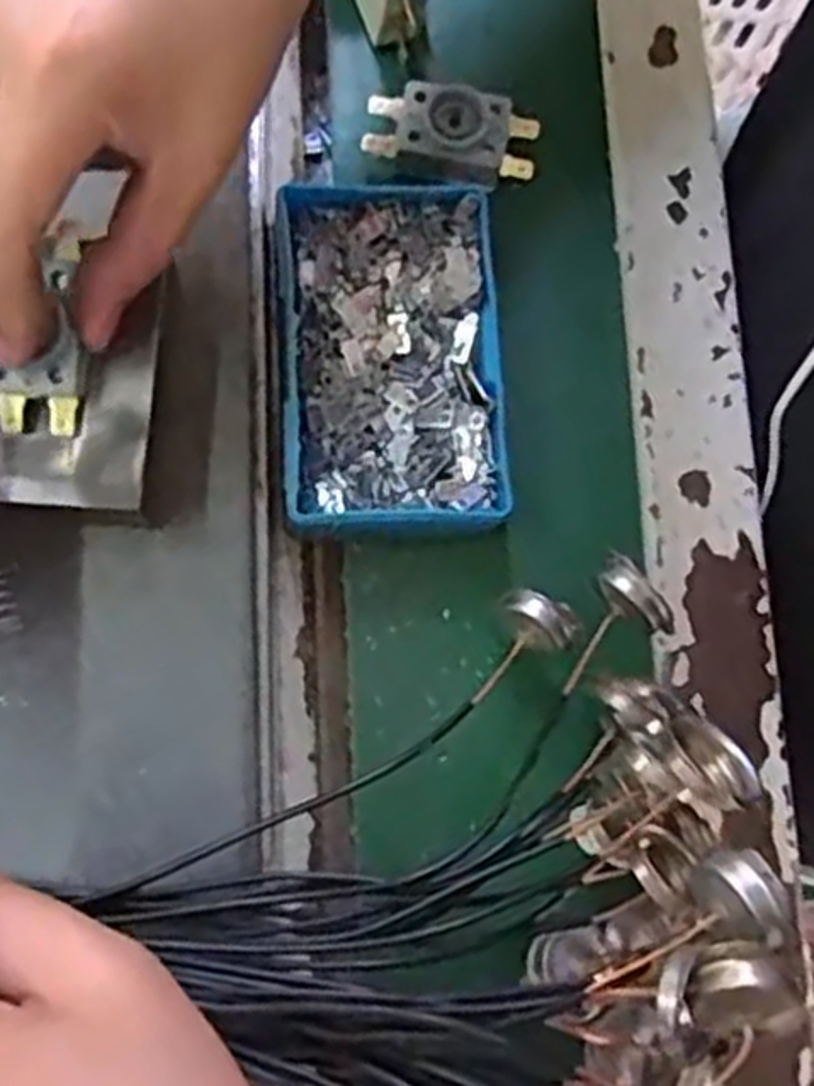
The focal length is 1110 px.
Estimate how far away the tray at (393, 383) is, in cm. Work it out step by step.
Opposite edges: (389, 184), (400, 536)
Actual size ≈ 11.6 cm
Size in pixels = √((400 − 389)² + (536 − 184)²) = 352 px
Depth = focal length × actual size / size in pixels = 1110 × 11.6 / 352 = 36.6 cm
